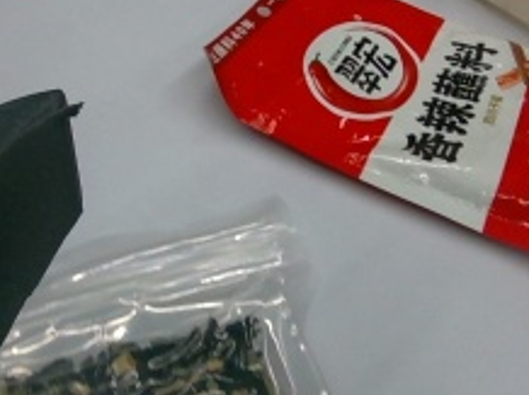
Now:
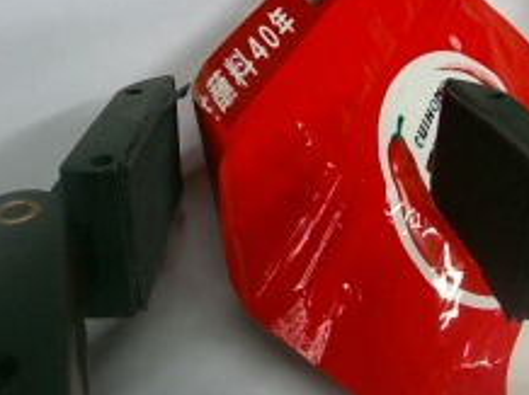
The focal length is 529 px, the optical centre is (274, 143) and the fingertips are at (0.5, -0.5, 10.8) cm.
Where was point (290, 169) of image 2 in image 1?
[255, 76]
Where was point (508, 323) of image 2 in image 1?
[380, 125]
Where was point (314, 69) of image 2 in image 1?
[266, 39]
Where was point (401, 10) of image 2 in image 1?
[320, 9]
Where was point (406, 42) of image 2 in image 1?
[324, 22]
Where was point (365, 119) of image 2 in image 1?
[296, 56]
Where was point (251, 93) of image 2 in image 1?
[234, 51]
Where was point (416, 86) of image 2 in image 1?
[330, 39]
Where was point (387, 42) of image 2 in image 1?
[311, 23]
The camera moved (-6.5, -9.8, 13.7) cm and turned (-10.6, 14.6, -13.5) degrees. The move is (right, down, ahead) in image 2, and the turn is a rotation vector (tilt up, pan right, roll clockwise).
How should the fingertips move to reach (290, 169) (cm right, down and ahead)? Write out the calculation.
Match in image 1: (255, 76)
Lens distortion: small
Corrected for the turn = (255, 76) rotated by (10.6, -14.6, 13.5) degrees = (143, -51)
Shift in y = -51 − 169 = -220 px
Pixels from centre = -51 − 143 = -194 px
Depth = (focal length × move down − pixels from centre × move ahead) / shift = (529 × (-9.8) − (-194) × 13.7) / (-220) = (-5184.2 − (-2657.8)) / (-220) = -2526.4 / (-220) = 11.5 cm
Right of the camera = (x − centre x) × depth / focal length = (290 − 274) × 11.5 / 529 = 0.3 cm
Down from the camera = (y − centre y) × depth / focal length = (169 − 143) × 11.5 / 529 = 0.6 cm
From the fingertips = (right, down, depth) − fingertips = (0.3, 0.6, 11.5) − (0.5, -0.5, 10.8) = (-0.2, 1.1, 0.7) cm
Between the fingers? maybe
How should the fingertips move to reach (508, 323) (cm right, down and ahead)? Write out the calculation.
Match in image 1: (380, 125)
Lens distortion: small
Corrected for the turn = (380, 125) rotated by (10.6, -14.6, 13.5) degrees = (258, 37)
Shift in y = 37 − 323 = -286 px
Pixels from centre = 37 − 143 = -106 px
Depth = (focal length × move down − pixels from centre × move ahead) / shift = (529 × (-9.8) − (-106) × 13.7) / (-286) = (-5184.2 − (-1452.2)) / (-286) = -3732 / (-286) = 13.0 cm
Right of the camera = (x − centre x) × depth / focal length = (508 − 274) × 13.0 / 529 = 5.8 cm
Down from the camera = (y − centre y) × depth / focal length = (323 − 143) × 13.0 / 529 = 4.4 cm
From the fingertips = (right, down, depth) − fingertips = (5.8, 4.4, 13.0) − (0.5, -0.5, 10.8) = (5.3, 4.9, 2.2) cm
Between the fingers? no
